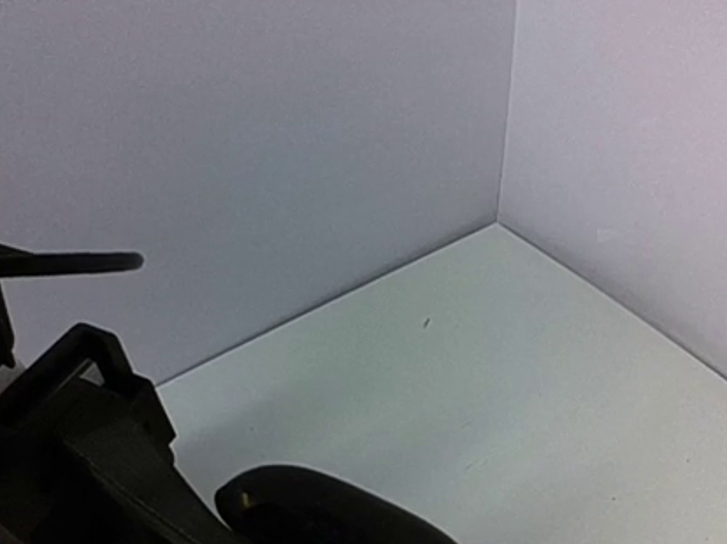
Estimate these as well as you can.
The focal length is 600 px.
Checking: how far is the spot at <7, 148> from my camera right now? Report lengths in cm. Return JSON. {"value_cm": 38.8}
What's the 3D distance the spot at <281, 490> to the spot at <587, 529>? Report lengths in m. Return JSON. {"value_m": 0.416}
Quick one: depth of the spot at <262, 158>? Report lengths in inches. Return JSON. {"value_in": 21.0}
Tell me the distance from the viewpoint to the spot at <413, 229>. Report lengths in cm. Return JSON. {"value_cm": 70.5}
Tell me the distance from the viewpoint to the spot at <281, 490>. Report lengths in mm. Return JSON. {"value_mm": 108}
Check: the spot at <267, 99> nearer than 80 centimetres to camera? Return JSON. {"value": true}
